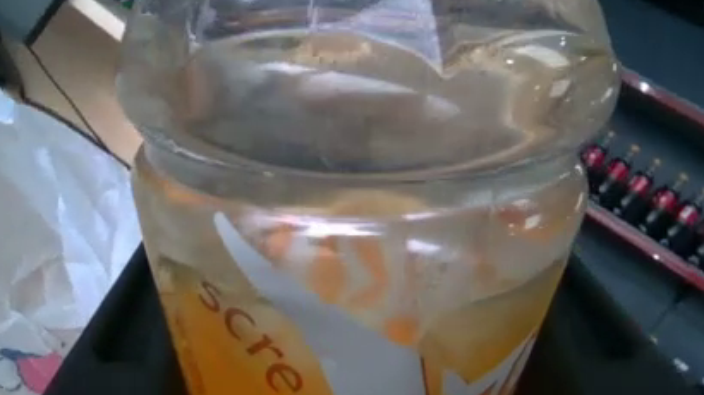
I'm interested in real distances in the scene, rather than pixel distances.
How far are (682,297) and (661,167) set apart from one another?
0.46 metres

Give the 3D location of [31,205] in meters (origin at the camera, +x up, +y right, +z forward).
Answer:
(-0.005, -0.193, 0.321)

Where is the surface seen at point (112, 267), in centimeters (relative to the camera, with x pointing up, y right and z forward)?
(-4.2, -14.3, 32.1)

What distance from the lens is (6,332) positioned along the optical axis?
0.32 m

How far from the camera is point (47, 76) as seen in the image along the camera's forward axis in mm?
710

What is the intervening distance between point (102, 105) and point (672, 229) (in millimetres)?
1690

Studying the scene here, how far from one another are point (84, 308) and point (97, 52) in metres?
0.50

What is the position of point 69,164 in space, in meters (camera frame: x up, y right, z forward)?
(0.020, -0.167, 0.319)

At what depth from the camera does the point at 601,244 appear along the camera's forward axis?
1.90 meters

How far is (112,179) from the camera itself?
1.082ft

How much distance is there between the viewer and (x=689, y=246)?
1.75 m

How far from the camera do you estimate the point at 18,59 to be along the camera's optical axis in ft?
2.39

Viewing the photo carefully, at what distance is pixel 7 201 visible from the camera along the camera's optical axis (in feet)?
1.05

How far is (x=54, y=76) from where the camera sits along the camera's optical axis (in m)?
0.71

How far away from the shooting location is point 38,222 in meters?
0.33
